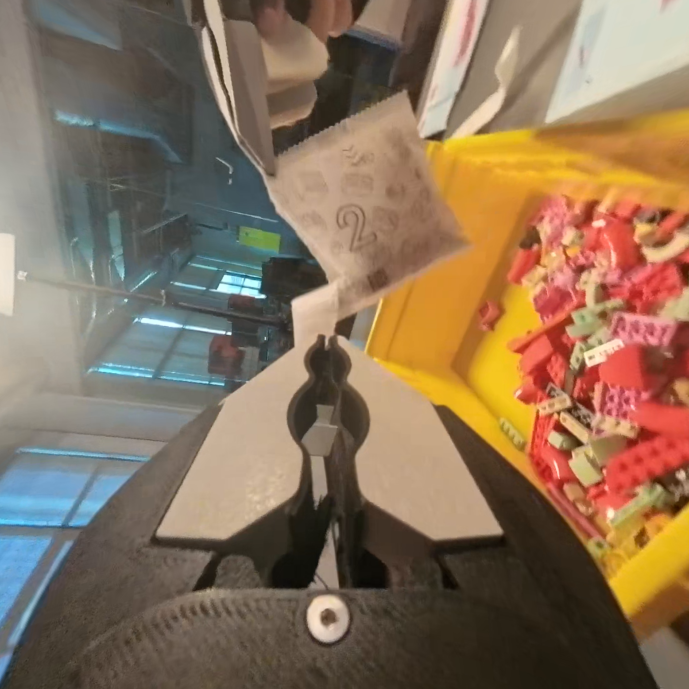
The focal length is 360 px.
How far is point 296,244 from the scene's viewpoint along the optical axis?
4720 mm

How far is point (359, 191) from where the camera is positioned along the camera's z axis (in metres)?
0.220

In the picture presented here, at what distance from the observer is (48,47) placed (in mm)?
3024

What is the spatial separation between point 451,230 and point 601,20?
23.7cm

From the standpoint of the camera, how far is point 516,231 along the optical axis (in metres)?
0.351

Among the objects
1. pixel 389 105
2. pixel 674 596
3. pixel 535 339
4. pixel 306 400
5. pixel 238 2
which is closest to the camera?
pixel 306 400

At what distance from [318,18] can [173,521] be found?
0.280 metres

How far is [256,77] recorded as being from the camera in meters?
0.192

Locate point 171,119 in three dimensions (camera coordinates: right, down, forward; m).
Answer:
(-1.953, -2.490, 4.181)

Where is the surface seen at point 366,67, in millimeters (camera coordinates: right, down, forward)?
(199, -2662, 3737)

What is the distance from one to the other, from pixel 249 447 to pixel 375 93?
3.441m

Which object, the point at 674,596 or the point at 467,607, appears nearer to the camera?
the point at 467,607

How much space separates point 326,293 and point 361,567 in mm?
542

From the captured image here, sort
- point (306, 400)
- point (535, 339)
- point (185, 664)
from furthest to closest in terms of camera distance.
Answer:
point (535, 339)
point (306, 400)
point (185, 664)

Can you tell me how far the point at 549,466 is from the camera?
0.837 feet

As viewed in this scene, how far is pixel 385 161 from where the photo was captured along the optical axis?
0.219 m

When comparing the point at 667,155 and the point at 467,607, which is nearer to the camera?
the point at 467,607

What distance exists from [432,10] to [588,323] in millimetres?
3566

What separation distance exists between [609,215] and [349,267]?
0.177m

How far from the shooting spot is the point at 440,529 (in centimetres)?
6.4

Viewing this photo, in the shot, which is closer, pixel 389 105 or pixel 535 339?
pixel 389 105

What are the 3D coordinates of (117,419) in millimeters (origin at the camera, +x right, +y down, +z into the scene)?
(-2122, 714, 3194)

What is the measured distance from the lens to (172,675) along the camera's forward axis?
40 millimetres
